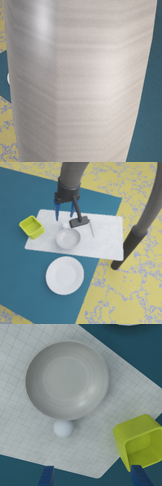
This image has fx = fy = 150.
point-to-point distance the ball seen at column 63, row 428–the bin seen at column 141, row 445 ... 247mm.
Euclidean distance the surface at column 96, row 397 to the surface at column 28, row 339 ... 149mm.
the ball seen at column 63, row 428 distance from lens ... 274mm.
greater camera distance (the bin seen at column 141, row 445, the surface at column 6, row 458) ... The bin seen at column 141, row 445.
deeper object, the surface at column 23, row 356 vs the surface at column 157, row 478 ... The surface at column 157, row 478.
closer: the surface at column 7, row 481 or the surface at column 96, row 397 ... The surface at column 96, row 397.
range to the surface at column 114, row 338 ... 254mm.
